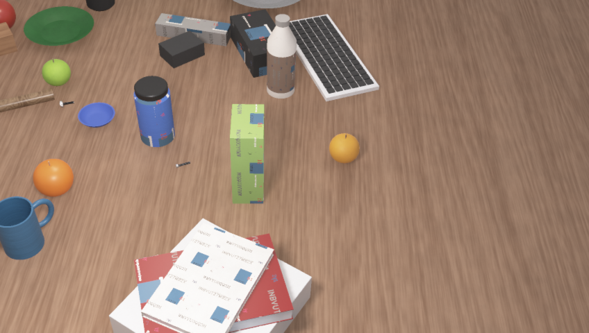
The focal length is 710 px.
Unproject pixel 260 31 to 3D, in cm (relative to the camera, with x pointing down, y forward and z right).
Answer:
(-31.4, 164.8, -7.8)

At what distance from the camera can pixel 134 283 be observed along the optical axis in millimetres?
1226

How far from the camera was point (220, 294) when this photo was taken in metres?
1.094

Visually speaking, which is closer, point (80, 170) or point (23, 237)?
point (23, 237)

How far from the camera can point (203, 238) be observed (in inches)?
46.03

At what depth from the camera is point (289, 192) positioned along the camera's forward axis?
4.547 ft

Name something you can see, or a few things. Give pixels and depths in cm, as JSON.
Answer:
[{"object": "plate", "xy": [58, 26], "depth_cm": 173.6}, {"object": "mug", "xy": [26, 232], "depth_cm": 121.3}, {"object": "bowl", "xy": [96, 114], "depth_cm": 151.7}, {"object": "box", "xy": [196, 26], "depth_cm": 169.9}]

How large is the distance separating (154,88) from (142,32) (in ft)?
1.365

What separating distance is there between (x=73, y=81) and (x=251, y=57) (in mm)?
403

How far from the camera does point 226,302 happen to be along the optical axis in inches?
42.68

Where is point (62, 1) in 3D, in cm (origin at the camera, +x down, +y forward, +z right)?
(-42.3, 181.7, -59.6)

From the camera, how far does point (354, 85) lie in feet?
5.234

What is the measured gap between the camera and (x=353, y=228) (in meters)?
1.328

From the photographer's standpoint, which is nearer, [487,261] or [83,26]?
[487,261]

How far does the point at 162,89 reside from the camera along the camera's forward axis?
54.06 inches

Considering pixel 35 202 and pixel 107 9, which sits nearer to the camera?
pixel 35 202

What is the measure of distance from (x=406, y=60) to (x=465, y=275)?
2.050 ft

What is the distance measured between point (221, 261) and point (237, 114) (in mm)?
284
